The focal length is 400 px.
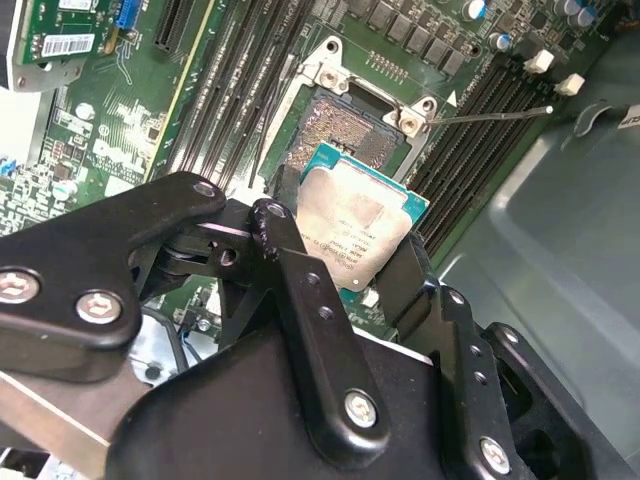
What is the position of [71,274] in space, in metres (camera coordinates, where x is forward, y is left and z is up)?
(0.062, 0.039, -0.006)

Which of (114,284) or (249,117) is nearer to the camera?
(114,284)

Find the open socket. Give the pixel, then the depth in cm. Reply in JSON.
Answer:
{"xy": [345, 135], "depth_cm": 20.4}

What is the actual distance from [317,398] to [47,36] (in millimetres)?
141

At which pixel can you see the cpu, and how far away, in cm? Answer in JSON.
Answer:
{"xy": [359, 223], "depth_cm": 14.1}

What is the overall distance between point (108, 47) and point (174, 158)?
56 millimetres

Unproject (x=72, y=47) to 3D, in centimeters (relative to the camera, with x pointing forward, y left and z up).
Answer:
(14.3, 9.0, 7.0)

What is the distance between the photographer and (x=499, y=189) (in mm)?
227

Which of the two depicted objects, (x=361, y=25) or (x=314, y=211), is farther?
(x=361, y=25)

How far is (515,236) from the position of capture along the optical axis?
202mm

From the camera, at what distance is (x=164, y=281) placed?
0.316ft

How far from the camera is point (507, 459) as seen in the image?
68 millimetres

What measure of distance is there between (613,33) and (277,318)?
8.67 inches

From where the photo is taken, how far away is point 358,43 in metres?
0.19

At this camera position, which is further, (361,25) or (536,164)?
(536,164)

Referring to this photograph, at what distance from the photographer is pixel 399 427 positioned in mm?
70

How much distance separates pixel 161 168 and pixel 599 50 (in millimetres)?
226

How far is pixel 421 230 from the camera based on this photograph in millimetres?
232

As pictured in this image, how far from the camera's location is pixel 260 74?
0.621ft
